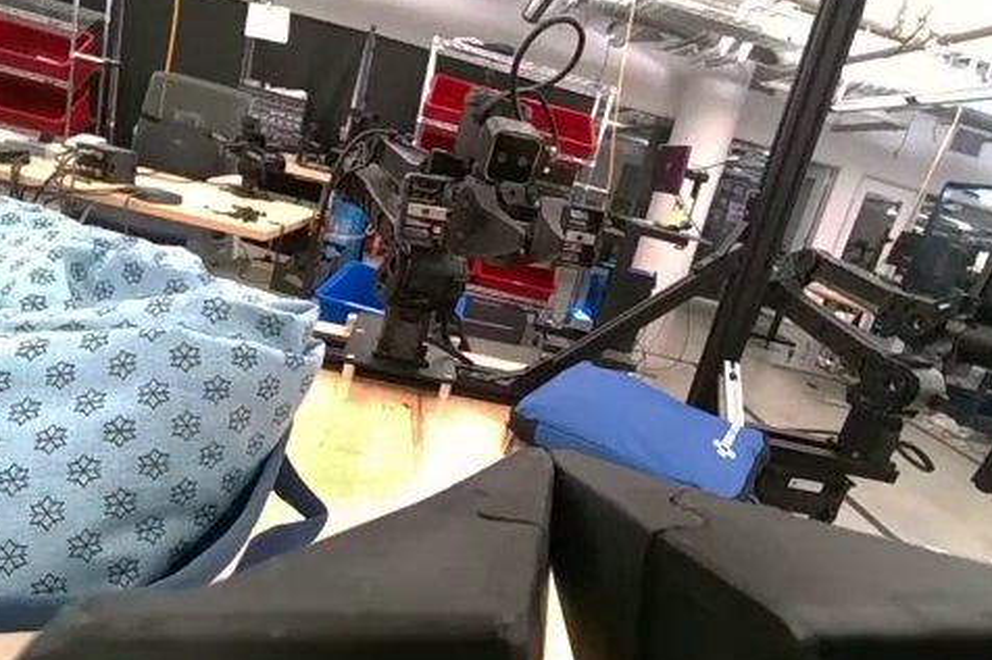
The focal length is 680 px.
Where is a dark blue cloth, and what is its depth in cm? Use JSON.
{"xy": [592, 413], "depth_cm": 65.6}
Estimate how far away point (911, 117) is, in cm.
438.7
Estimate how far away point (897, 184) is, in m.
4.452
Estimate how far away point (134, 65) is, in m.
3.776
